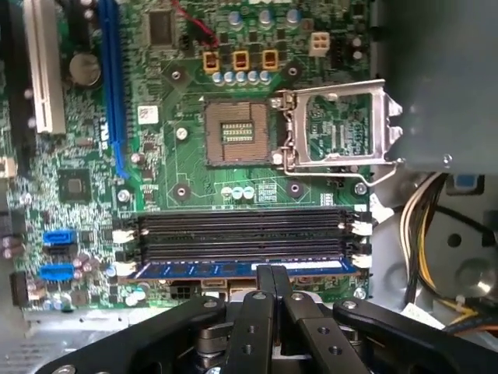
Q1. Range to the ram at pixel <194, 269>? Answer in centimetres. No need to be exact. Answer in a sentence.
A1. The ram at pixel <194, 269> has a depth from the camera of 19 centimetres.

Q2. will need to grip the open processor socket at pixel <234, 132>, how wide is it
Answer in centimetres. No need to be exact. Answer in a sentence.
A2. To grasp the open processor socket at pixel <234, 132>, the gripper must open about 4 centimetres.

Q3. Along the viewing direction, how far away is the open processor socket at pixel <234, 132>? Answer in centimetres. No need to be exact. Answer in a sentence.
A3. Relative to the camera, the open processor socket at pixel <234, 132> sits at a depth of 20 centimetres.

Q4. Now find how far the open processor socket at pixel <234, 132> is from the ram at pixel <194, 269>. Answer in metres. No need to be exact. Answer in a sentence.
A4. The open processor socket at pixel <234, 132> lies at a distance from the ram at pixel <194, 269> of about 0.09 metres.

